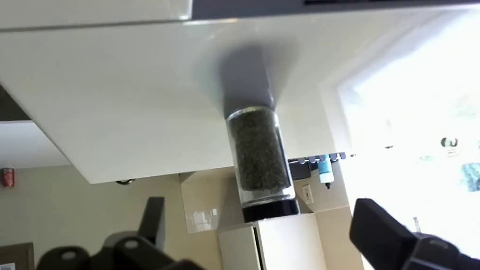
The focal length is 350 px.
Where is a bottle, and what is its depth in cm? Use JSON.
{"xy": [258, 149], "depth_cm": 26.6}
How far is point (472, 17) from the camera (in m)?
0.194
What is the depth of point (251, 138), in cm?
27.0
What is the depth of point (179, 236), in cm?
247.7
